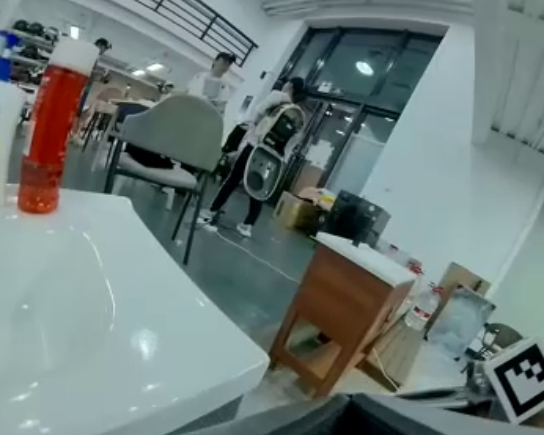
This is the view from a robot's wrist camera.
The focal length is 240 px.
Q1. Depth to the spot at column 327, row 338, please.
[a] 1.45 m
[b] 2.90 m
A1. a

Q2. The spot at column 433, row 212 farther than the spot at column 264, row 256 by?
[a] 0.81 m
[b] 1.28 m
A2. a

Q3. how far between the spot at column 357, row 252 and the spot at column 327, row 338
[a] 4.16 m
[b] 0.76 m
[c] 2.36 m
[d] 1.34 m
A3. b

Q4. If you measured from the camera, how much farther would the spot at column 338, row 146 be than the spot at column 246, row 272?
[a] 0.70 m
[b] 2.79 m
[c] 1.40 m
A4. b

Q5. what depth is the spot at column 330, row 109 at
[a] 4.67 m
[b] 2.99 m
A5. a

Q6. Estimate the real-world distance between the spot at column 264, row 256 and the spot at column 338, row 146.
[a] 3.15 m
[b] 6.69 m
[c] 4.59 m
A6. a

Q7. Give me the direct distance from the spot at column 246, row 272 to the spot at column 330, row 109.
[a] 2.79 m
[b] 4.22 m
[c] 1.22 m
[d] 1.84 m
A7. b

